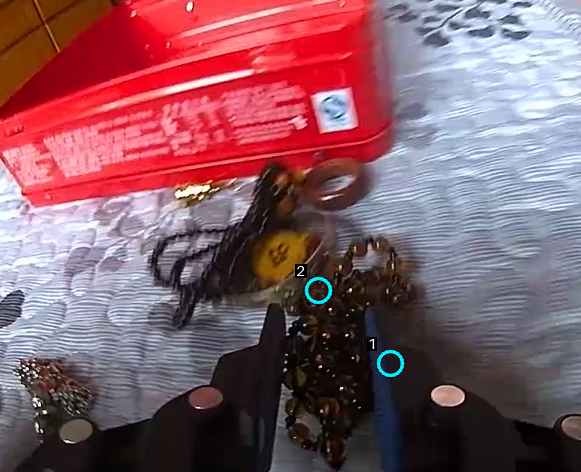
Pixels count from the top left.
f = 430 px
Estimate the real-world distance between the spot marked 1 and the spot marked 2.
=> The spot marked 2 lies at a distance from the spot marked 1 of about 4.7 centimetres.
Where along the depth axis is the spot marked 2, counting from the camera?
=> The distance between the camera and the spot marked 2 comes out to 13.2 centimetres.
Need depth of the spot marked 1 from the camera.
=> Along the camera's viewing axis, the spot marked 1 is 8.8 centimetres out.
